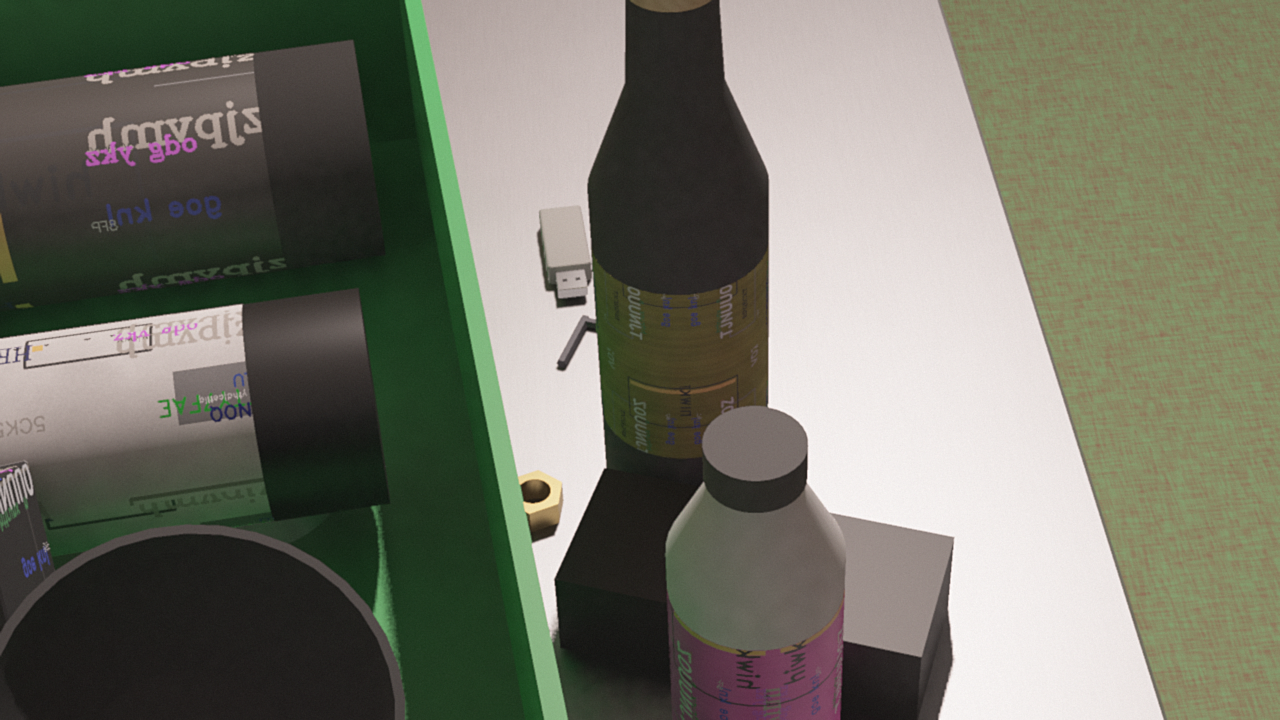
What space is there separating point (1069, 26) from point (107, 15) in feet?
4.752

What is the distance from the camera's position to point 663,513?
0.745m

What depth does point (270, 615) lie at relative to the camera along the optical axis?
67.3 centimetres

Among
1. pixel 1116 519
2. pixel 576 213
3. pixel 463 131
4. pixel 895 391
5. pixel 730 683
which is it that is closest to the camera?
pixel 730 683

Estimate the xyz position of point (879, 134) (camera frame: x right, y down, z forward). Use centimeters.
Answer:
(10.5, -9.9, 95.8)

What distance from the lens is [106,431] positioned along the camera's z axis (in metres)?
0.711

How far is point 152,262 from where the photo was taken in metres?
0.850

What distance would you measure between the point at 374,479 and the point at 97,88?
223 millimetres

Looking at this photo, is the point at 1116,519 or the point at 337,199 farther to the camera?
the point at 1116,519

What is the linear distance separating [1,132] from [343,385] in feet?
0.681

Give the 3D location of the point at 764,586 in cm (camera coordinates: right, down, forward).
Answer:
(3.5, 6.5, 62.0)

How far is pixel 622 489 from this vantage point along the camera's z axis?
0.754 meters

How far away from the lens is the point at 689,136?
67.9 cm

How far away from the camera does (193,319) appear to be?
736 mm

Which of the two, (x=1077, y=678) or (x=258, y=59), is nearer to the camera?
(x=1077, y=678)

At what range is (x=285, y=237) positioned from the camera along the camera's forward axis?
0.854 metres

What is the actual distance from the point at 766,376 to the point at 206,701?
8.75 inches
